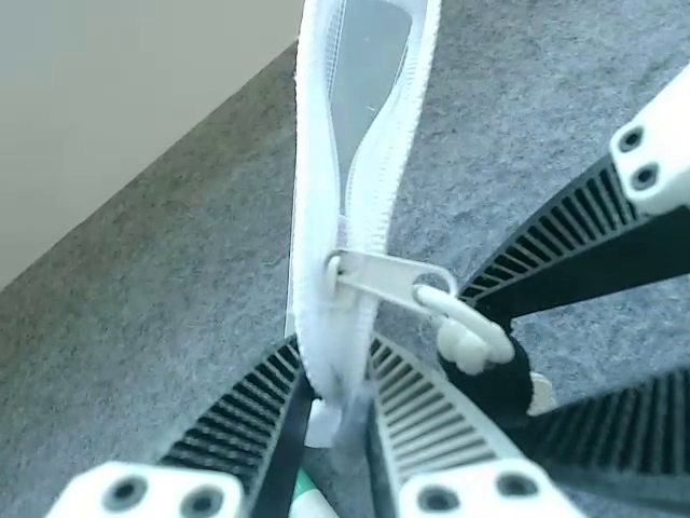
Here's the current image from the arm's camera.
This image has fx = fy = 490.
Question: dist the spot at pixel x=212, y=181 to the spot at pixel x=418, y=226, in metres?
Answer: about 0.217 metres

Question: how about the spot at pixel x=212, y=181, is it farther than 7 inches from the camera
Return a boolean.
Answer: true

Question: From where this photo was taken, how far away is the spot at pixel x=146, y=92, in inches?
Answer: about 18.5 inches

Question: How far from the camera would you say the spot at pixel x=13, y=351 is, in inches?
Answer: about 17.2 inches

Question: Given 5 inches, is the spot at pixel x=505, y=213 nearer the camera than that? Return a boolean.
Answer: false

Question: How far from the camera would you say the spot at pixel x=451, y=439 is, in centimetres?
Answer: about 8.5 centimetres

